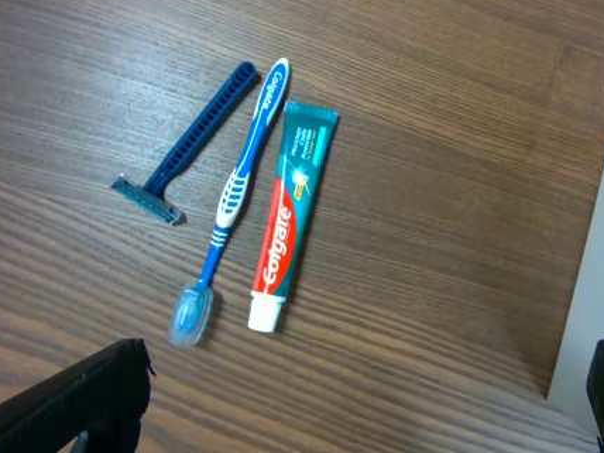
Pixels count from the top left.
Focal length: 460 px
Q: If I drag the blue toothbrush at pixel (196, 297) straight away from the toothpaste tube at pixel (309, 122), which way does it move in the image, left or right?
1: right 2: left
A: 2
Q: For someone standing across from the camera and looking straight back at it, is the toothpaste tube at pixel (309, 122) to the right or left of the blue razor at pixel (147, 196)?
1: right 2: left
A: 2
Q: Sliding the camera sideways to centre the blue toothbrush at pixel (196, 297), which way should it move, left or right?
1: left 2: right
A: 1
